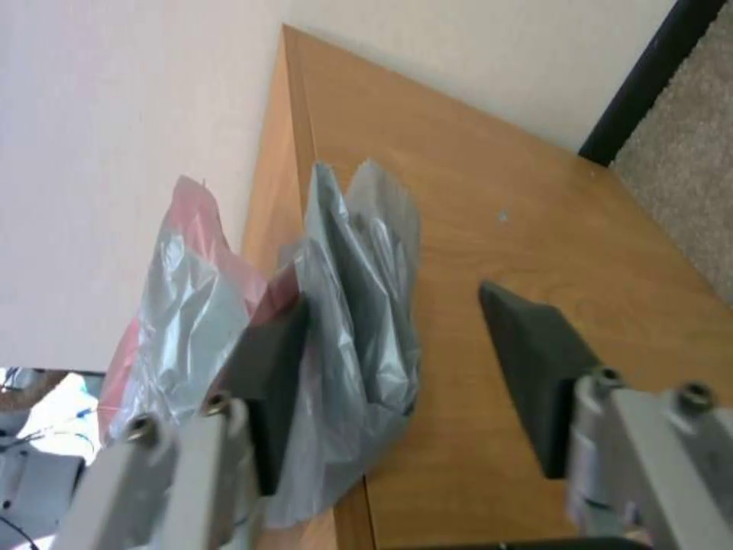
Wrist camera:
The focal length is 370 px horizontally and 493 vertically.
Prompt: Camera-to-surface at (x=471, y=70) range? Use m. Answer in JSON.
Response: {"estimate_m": 0.43}

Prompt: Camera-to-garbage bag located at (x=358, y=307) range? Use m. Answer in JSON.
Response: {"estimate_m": 0.12}

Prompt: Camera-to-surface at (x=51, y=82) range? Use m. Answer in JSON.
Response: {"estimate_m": 0.33}

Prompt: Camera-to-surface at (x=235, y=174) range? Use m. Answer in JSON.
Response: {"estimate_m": 0.42}

